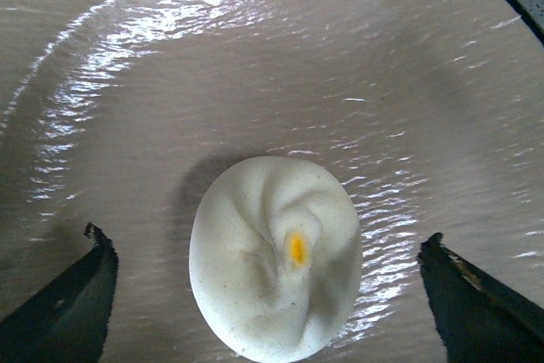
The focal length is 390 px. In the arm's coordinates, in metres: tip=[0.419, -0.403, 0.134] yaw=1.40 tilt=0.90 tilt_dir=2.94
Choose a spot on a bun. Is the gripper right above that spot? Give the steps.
Bun: pixel (276, 259)
Spot straight below the gripper: (265, 254)
Gap right in the picture ≈ 0.002 m
Gap up in the picture ≈ -0.002 m
Picture right, in the arm's axes = (cos(yaw), sin(yaw)) = (cos(1.40), sin(1.40)) = (0.170, 0.985)
Picture up, in the arm's axes = (-sin(yaw), cos(yaw)) = (-0.985, 0.170)
Move = gap right × picture right + gap up × picture up = 0.002 × (0.170, 0.985) + (-0.002) × (-0.985, 0.170) = (0.002, 0.002) m
New position = tip + move = (0.419, -0.403) + (0.002, 0.002) = (0.421, -0.401) m
Length of the move = √(0.002² + 0.002²) = 0.003 m
Lined up (within 0.02 m)? 0.003 < 0.02, so yes
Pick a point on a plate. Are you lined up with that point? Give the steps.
Plate: pixel (213, 78)
Spot straight below the gripper: (265, 254)
Gap right in the picture ≈ -0.015 m
Gap up in the picture ≈ 0.056 m
Picture right, in the arm's axes = (cos(yaw), sin(yaw)) = (cos(1.40), sin(1.40)) = (0.170, 0.985)
Picture up, in the arm's axes = (-sin(yaw), cos(yaw)) = (-0.985, 0.170)
Move = gap right × picture right + gap up × picture up = -0.015 × (0.170, 0.985) + 0.056 × (-0.985, 0.170) = (-0.058, -0.005) m
New position = tip + move = (0.419, -0.403) + (-0.058, -0.005) = (0.361, -0.408) m
Length of the move = √((-0.058)² + (-0.005)²) = 0.058 m
Lined up (within 0.02 m)? 0.058 ≥ 0.02, so no
